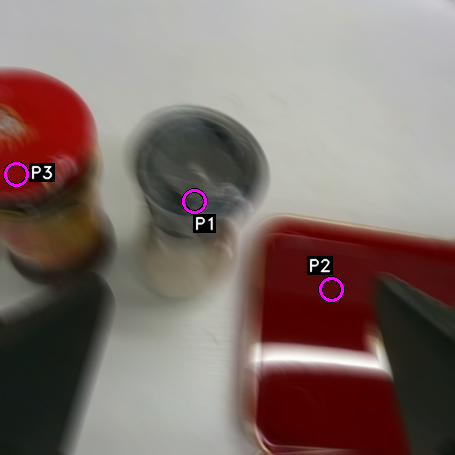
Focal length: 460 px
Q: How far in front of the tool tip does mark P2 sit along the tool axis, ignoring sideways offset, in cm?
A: 10.5
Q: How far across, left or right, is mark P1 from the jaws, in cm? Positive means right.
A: -2.1
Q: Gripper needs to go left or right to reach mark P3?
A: left
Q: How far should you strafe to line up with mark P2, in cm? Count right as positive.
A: 6.4
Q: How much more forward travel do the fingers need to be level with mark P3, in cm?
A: 5.7
